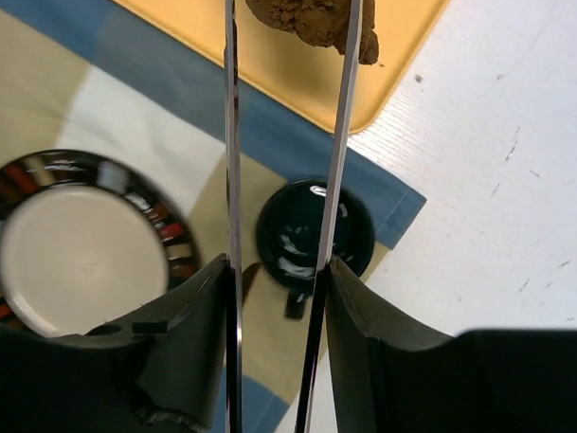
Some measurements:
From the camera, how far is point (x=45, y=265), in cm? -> 35.4 cm
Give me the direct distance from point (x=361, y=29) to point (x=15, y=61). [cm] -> 30.5 cm
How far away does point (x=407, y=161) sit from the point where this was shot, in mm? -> 341 mm
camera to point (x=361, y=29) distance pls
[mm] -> 202 mm
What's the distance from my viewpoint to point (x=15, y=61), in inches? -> 12.8 in
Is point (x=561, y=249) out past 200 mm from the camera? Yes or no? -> Yes
